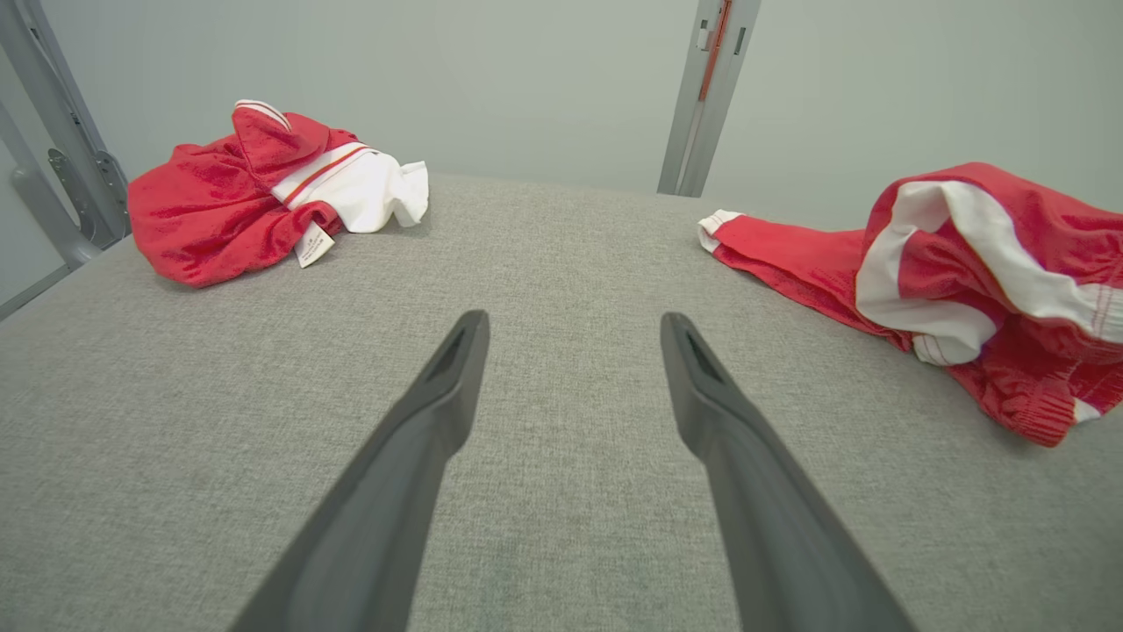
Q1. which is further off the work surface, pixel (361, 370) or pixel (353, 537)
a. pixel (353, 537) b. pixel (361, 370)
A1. a

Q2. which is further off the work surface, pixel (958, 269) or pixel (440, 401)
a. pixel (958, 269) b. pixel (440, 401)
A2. b

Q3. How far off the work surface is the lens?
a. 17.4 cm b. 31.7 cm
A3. a

